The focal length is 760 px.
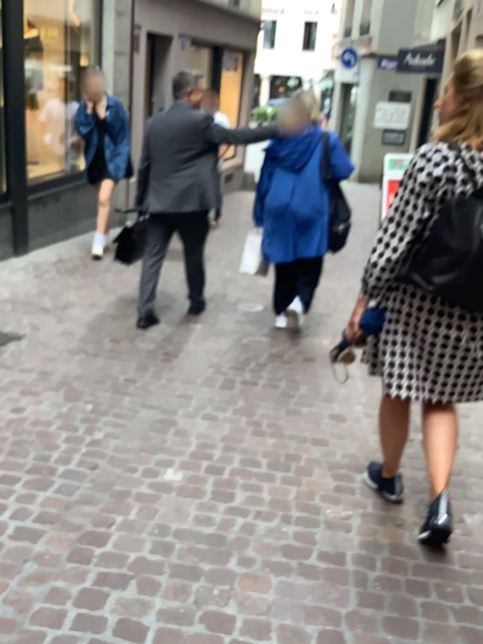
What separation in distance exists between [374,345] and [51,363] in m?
2.18

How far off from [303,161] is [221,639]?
3396 millimetres

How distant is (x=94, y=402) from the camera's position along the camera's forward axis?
3.75 metres

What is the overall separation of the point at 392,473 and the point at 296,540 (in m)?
0.53

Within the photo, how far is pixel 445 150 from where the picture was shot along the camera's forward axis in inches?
96.4

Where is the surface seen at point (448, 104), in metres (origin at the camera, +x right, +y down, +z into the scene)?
(0.65, -0.69, 2.44)

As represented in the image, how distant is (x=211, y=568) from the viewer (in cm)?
244

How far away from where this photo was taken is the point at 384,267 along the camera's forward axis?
8.26 ft

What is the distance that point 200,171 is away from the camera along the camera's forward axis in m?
4.97

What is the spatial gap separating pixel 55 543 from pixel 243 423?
1.36 metres

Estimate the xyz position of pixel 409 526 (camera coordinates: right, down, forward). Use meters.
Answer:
(0.63, 0.77, 2.88)

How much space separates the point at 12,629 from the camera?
2056mm

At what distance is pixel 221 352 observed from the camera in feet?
15.6

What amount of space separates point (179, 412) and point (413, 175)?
1802 mm

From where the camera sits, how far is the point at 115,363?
14.4ft

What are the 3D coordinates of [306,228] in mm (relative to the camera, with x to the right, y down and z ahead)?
(422, -604, 4956)

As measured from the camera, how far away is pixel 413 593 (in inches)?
95.9
